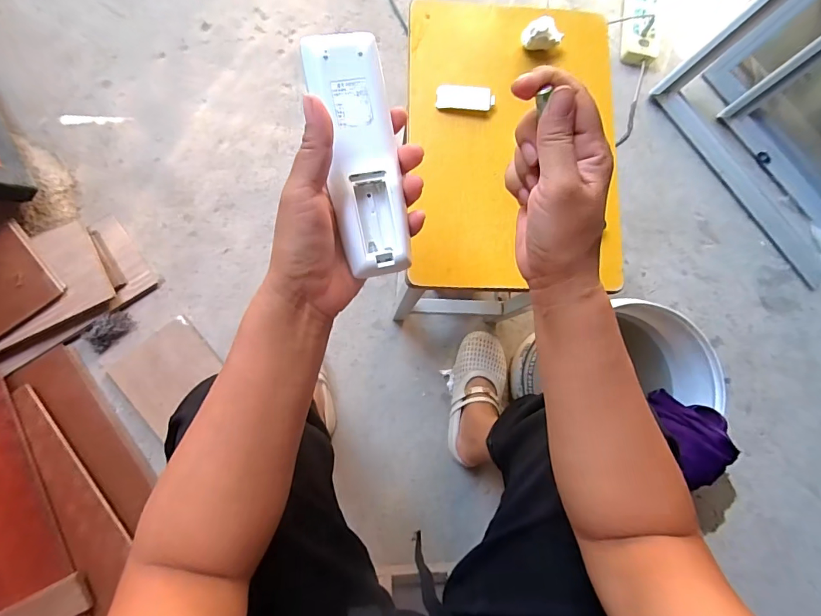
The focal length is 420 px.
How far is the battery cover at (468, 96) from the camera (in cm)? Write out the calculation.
Edges: (435, 97), (495, 99)
Real size across the view ≈ 6.4 cm
Size in the image = √((495 - 435)² + (99 - 97)²) = 60 px
Distance from the camera = focal length · real size / size in the image = 420 · 6.4 / 60 = 44.8 cm
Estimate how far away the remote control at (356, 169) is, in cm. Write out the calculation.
Edges: (334, 34), (384, 274)
Real size across the view ≈ 16.5 cm
Size in the image = √((384 - 334)² + (274 - 34)²) = 245 px
Distance from the camera = focal length · real size / size in the image = 420 · 16.5 / 245 = 28.3 cm
